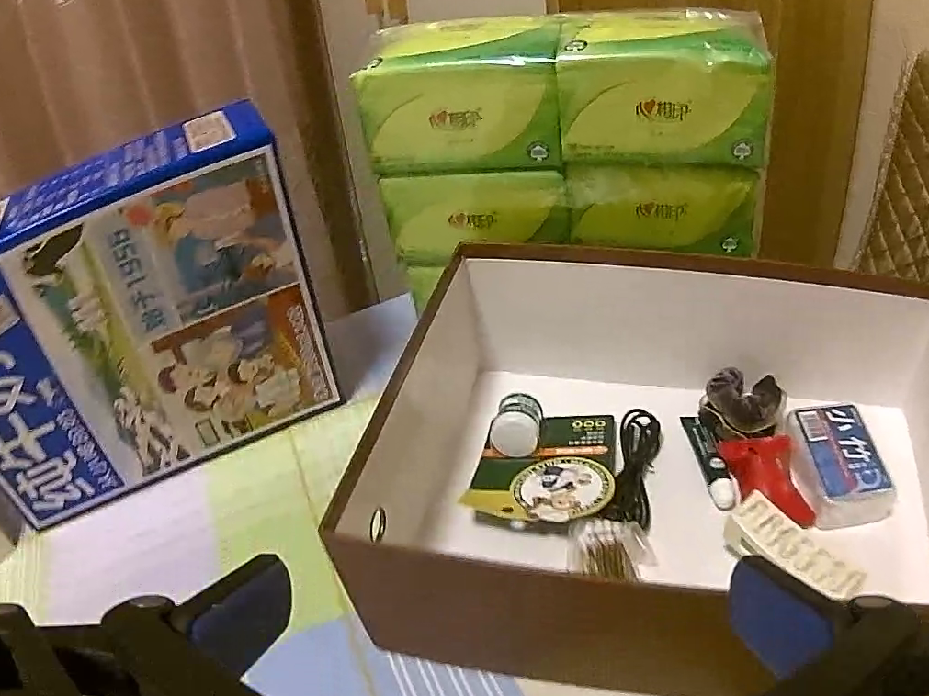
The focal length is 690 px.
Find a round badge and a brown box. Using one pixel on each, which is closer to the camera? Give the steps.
Round badge: at (558, 489), depth ≈ 43.2 cm
Brown box: at (588, 331), depth ≈ 49.9 cm
Comparison: 43.2 < 49.9
Closer to the camera: round badge
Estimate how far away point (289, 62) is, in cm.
118.2
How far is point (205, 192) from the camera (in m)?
0.38
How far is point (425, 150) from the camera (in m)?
0.44
